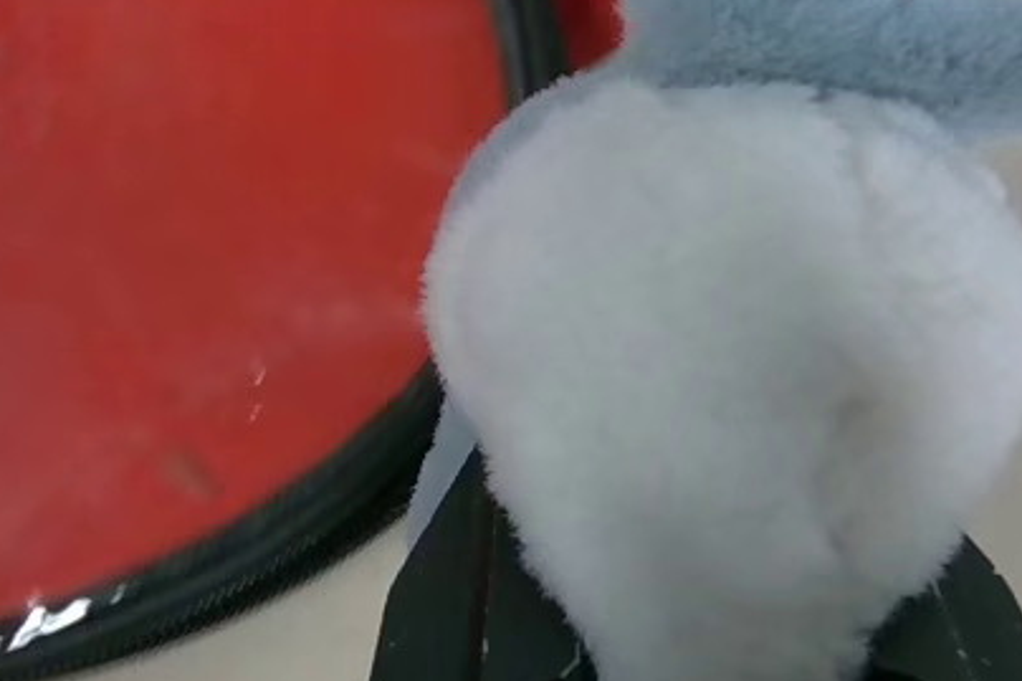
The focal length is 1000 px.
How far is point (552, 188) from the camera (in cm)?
6.5
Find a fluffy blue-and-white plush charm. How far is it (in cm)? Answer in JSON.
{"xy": [752, 315], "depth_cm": 6.0}
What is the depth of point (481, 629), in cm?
6.2
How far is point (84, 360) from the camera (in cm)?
16.8
